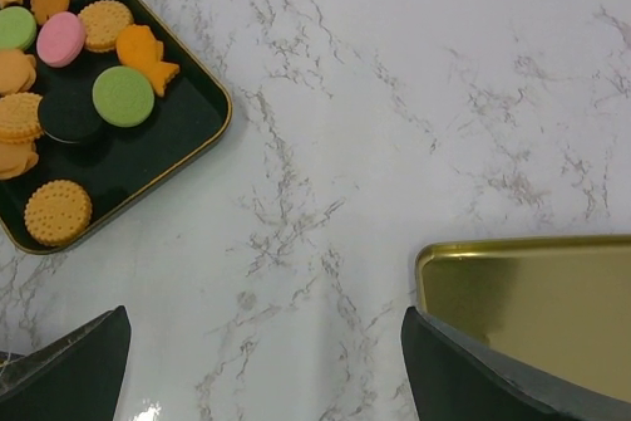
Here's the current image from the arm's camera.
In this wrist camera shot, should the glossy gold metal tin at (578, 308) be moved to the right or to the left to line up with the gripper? Left
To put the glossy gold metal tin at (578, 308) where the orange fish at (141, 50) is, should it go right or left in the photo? Left
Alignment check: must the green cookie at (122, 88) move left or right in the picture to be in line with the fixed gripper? Right
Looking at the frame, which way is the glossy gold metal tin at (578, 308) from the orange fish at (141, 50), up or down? Down
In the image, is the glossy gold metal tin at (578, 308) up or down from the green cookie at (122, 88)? Down
